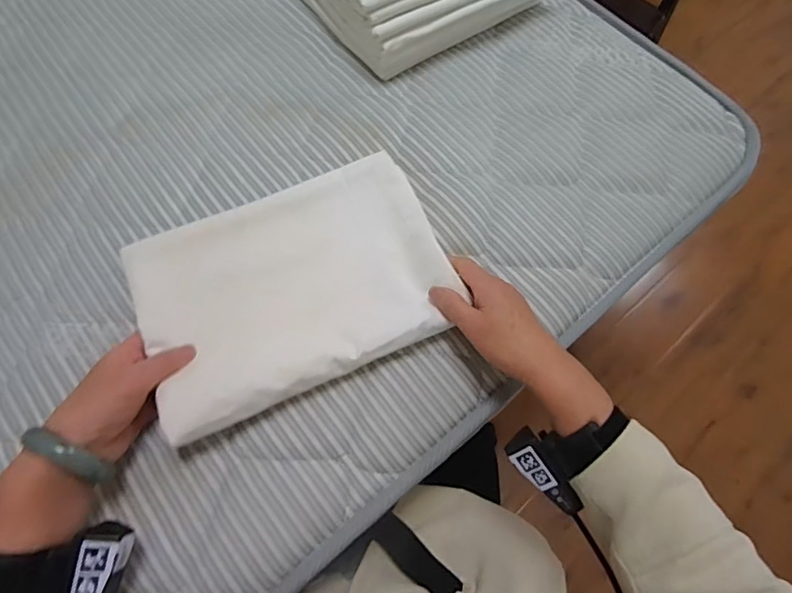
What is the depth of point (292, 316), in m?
0.458
